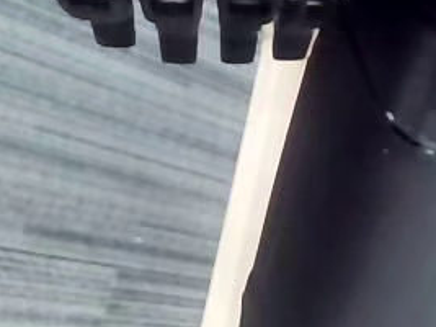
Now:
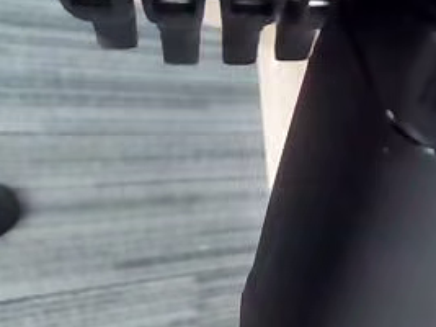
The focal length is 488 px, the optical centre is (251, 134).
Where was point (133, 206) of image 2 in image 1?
[71, 166]
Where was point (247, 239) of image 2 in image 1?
[188, 244]
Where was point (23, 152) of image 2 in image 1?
out of view
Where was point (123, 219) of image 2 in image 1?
[55, 177]
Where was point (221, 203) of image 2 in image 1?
[173, 196]
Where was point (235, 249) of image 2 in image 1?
[172, 252]
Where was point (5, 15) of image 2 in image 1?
out of view
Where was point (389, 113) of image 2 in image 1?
on the gripper
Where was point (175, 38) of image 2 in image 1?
on the gripper
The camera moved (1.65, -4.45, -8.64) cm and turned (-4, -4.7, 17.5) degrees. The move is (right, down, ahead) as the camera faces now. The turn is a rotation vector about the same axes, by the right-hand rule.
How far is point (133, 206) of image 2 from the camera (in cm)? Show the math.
Same point in image 1: (71, 166)
Lens distortion: small
Corrected for the turn = (71, 166) rotated by (4, 4.7, -17.5) degrees = (128, 177)
Shift in y = 177 - 206 = -29 px
Pixels from centre = 177 - 134 = 43 px
Depth = (focal length * move down - pixels from centre * move ahead) / shift = (488 * (-4.45) - 43 * (-8.64)) / (-29) = (-2171.6 - (-371.52)) / (-29) = -1800.08 / (-29) = 62.1 cm
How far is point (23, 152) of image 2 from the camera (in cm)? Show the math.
Same point in image 1: out of view, so can't triangulate
Depth ~ 56.5 cm
